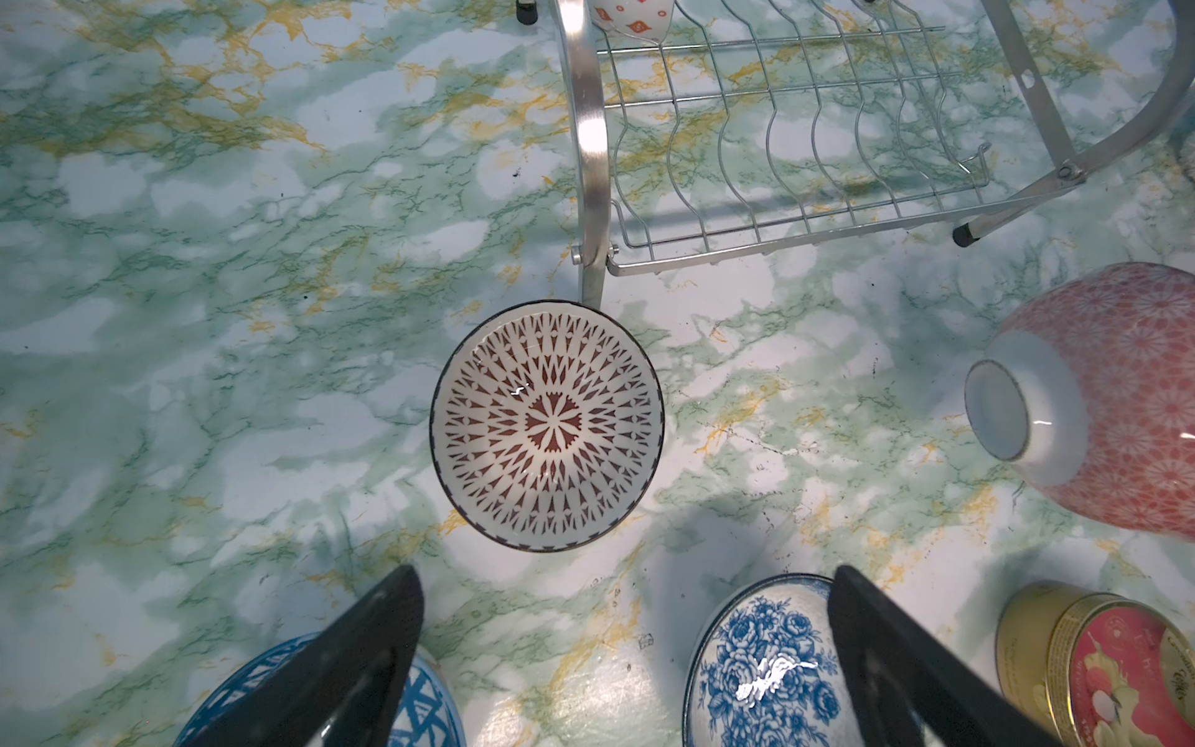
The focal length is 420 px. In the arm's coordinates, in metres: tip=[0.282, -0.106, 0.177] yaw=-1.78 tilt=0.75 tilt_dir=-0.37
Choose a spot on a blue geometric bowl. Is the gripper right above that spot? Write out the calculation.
Blue geometric bowl: at (429, 719)
Spot straight below the gripper: (581, 526)
Gap right in the picture: about -0.063 m
Gap up in the picture: about -0.072 m
Picture right, in the arm's axes = (cos(yaw), sin(yaw)) = (cos(-1.78), sin(-1.78)) = (-0.208, -0.978)
Picture up, in the arm's axes = (-sin(yaw), cos(yaw)) = (0.978, -0.208)
Move = gap right * picture right + gap up * picture up = -0.063 * (-0.208, -0.978) + (-0.072) * (0.978, -0.208) = (-0.057, 0.077) m
New position = tip + move = (0.282, -0.106) + (-0.057, 0.077) = (0.225, -0.029) m
Length of the move = sqrt((-0.057)^2 + 0.077^2) = 0.096 m
Lined up (within 0.02 m)? 0.096 >= 0.02, so no
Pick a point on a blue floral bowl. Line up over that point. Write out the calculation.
Blue floral bowl: at (765, 691)
Spot straight below the gripper: (581, 526)
Gap right in the picture: about 0.111 m
Gap up in the picture: about -0.089 m
Picture right, in the arm's axes = (cos(yaw), sin(yaw)) = (cos(-1.78), sin(-1.78)) = (-0.208, -0.978)
Picture up, in the arm's axes = (-sin(yaw), cos(yaw)) = (0.978, -0.208)
Move = gap right * picture right + gap up * picture up = 0.111 * (-0.208, -0.978) + (-0.089) * (0.978, -0.208) = (-0.110, -0.090) m
New position = tip + move = (0.282, -0.106) + (-0.110, -0.090) = (0.172, -0.196) m
Length of the move = sqrt((-0.110)^2 + (-0.090)^2) = 0.142 m
Lined up before the move (within 0.02 m)? 0.142 >= 0.02, so no
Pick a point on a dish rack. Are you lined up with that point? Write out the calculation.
Dish rack: at (840, 167)
Spot straight below the gripper: (581, 526)
Gap right in the picture: about 0.207 m
Gap up in the picture: about 0.247 m
Picture right, in the arm's axes = (cos(yaw), sin(yaw)) = (cos(-1.78), sin(-1.78)) = (-0.208, -0.978)
Picture up, in the arm's axes = (-sin(yaw), cos(yaw)) = (0.978, -0.208)
Move = gap right * picture right + gap up * picture up = 0.207 * (-0.208, -0.978) + 0.247 * (0.978, -0.208) = (0.199, -0.254) m
New position = tip + move = (0.282, -0.106) + (0.199, -0.254) = (0.481, -0.360) m
Length of the move = sqrt(0.199^2 + (-0.254)^2) = 0.323 m
Lined up (within 0.02 m)? 0.323 >= 0.02, so no
